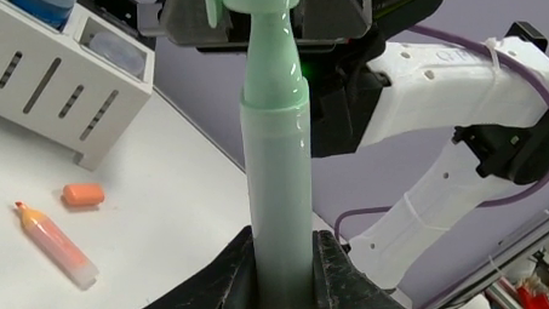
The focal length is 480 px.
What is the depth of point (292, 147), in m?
0.095
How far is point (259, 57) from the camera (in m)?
0.085
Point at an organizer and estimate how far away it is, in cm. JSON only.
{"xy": [34, 74], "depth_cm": 47.3}
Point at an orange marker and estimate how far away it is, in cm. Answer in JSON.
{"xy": [38, 225], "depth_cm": 44.7}
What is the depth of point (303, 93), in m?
0.092
